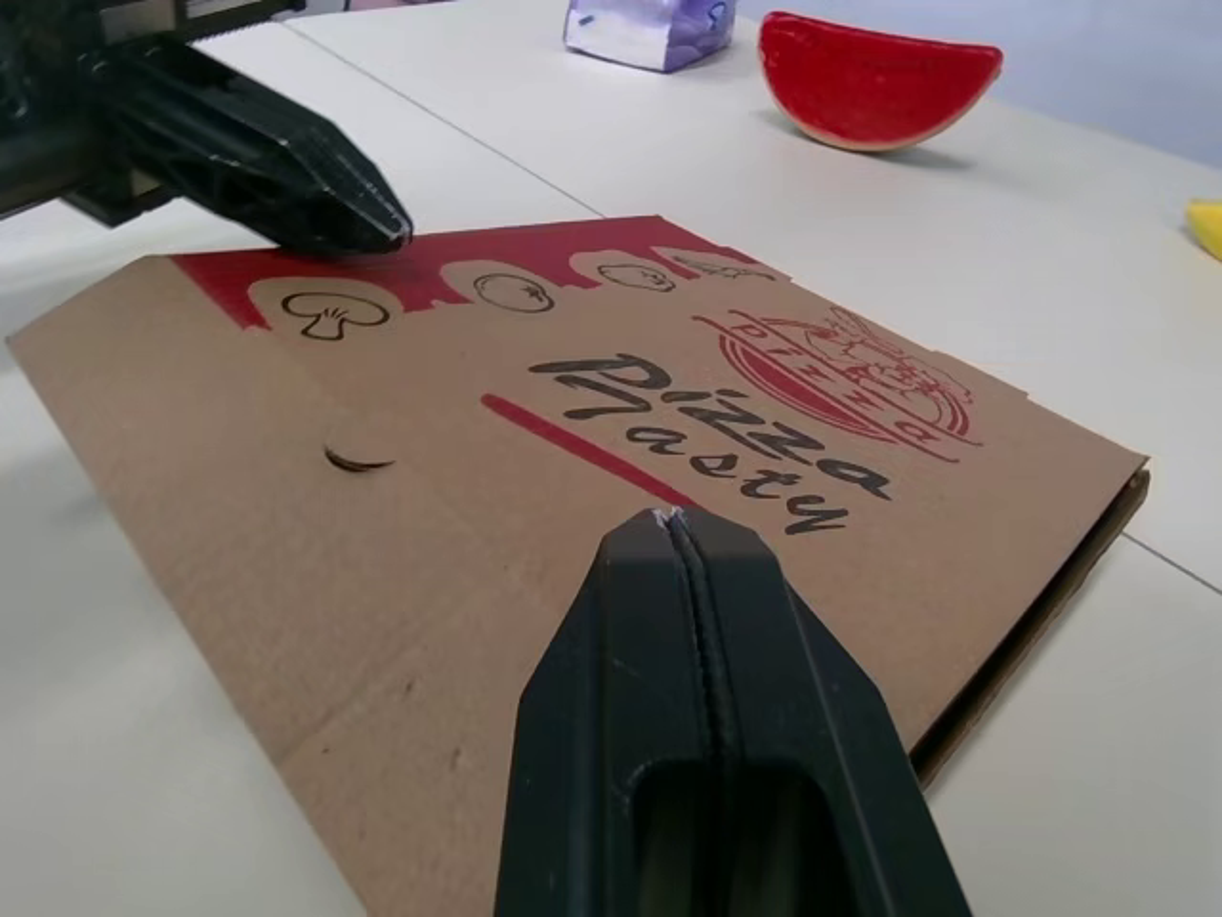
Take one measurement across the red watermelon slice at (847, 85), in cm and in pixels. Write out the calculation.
Actual span ~ 12.5 cm
Endpoints: (765, 72), (970, 106)
Span in pixels = sqrt((970 - 765)**2 + (106 - 72)**2) = 208 px
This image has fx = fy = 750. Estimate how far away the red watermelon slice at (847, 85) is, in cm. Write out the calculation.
Distance = focal length * actual span / span in pixels = 750 * 12.5 / 208 = 45.1 cm
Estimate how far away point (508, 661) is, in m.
0.101
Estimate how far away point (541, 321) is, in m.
0.189
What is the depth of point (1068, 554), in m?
0.153
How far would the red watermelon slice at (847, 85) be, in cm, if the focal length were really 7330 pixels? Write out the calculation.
Distance = focal length * actual span / span in pixels = 7330 * 12.5 / 208 = 440.5 cm
